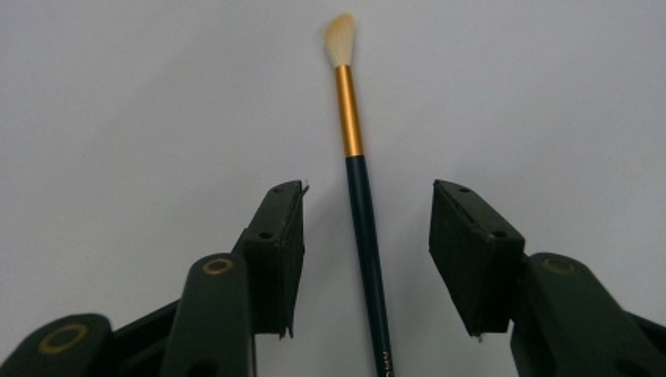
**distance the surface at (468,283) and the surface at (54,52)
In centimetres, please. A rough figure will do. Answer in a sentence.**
As the crow flies, the surface at (468,283) to the surface at (54,52) is 18 centimeters.

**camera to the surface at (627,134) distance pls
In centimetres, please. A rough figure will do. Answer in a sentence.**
From where the picture was taken, the surface at (627,134) is about 13 centimeters away.

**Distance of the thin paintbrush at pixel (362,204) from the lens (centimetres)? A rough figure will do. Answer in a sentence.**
The estimated depth of the thin paintbrush at pixel (362,204) from the camera is 13 centimeters.

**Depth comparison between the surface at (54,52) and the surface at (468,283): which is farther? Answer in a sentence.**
Comparing the surface at (468,283) and the surface at (54,52), the more distant object is the surface at (54,52).

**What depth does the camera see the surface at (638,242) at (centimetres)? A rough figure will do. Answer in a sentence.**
In this image, the depth of the surface at (638,242) is roughly 13 centimeters.

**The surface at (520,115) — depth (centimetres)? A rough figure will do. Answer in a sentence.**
The surface at (520,115) is at a depth of 13 centimeters.

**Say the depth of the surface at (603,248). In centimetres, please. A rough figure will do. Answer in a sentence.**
The surface at (603,248) has a depth from the camera of 13 centimeters.

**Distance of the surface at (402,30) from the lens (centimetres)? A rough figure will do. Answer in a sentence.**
The distance between the lens and the surface at (402,30) is 14 centimeters.

